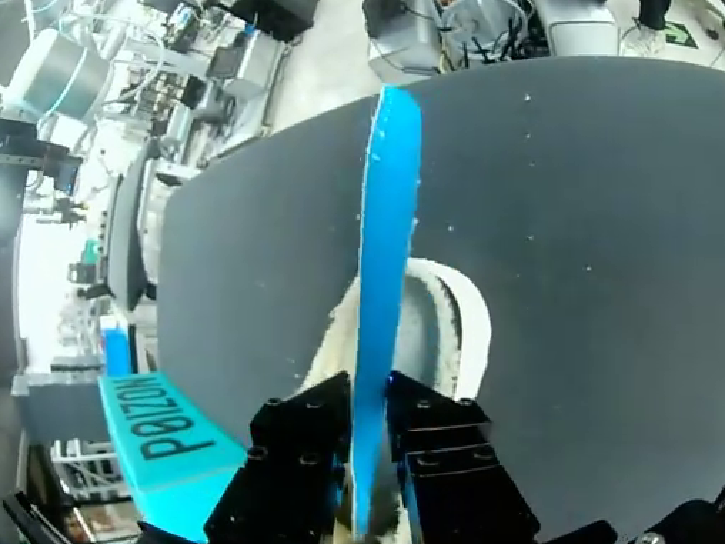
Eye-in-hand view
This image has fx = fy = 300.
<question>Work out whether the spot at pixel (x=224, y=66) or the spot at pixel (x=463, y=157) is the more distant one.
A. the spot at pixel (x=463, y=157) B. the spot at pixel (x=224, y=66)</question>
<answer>B.</answer>
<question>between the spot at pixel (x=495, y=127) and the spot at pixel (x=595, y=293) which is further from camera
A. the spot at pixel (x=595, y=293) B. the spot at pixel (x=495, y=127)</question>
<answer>B.</answer>
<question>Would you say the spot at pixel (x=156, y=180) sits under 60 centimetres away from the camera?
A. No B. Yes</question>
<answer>A.</answer>
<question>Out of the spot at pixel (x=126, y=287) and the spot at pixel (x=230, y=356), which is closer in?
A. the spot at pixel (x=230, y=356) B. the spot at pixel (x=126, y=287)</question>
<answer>A.</answer>
